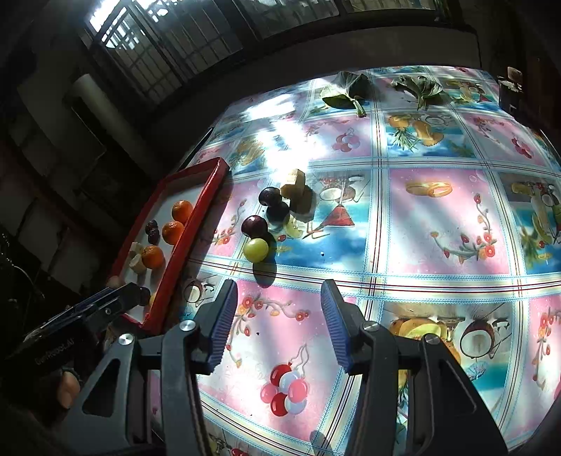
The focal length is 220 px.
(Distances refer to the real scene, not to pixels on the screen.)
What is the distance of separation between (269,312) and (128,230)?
1743mm

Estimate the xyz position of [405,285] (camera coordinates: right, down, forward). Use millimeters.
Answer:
(101, 42, 145)

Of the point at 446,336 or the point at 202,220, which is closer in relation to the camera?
the point at 446,336

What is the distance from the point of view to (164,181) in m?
0.436

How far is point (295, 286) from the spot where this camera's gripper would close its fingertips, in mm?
63

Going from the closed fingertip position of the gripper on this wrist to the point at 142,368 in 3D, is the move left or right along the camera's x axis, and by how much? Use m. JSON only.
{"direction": "left", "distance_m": 0.054}

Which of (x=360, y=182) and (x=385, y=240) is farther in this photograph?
(x=360, y=182)

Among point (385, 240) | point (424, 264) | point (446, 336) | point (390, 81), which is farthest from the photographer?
point (390, 81)

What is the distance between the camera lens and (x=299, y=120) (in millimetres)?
373

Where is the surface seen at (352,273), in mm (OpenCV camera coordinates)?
(63, 36, 172)

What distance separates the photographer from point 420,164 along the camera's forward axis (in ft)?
0.656

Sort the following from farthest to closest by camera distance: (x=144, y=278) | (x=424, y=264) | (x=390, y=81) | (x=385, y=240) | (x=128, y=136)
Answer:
(x=128, y=136) > (x=390, y=81) > (x=144, y=278) > (x=385, y=240) > (x=424, y=264)

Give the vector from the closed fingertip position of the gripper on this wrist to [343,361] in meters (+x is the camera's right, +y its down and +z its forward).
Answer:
(0.024, 0.014, -0.058)

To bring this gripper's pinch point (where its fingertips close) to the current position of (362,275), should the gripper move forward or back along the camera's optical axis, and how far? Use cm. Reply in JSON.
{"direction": "forward", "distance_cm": 3.8}

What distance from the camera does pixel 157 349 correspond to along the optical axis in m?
0.065

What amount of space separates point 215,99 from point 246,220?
1.499 metres

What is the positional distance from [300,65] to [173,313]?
1.344 meters

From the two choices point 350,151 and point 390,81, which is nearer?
point 350,151

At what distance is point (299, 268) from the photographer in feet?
0.651

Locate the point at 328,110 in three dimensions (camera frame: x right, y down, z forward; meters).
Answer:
(0.096, -0.229, 0.356)

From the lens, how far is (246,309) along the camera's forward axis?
0.195 metres

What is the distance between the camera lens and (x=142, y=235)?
0.381 metres

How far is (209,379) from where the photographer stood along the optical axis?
16.3 cm

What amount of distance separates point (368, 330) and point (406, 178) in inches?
7.44

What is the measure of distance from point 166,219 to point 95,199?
1449 mm

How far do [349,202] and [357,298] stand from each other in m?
0.101

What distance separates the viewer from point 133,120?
1462mm
